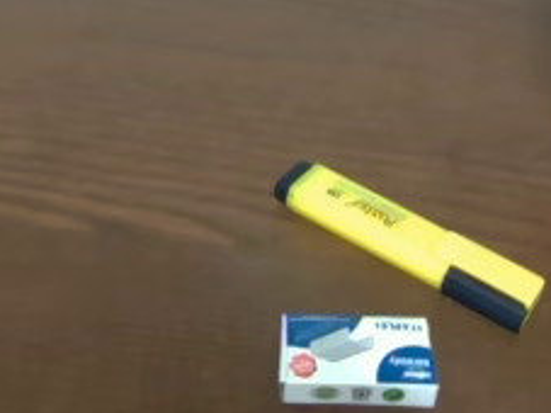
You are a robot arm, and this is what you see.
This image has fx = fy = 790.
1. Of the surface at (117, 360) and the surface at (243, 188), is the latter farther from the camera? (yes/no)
Yes.
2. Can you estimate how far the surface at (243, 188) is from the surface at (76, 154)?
8.2 cm.
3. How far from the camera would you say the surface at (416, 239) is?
31.9 cm.
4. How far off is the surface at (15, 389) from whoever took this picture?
28.0 cm.
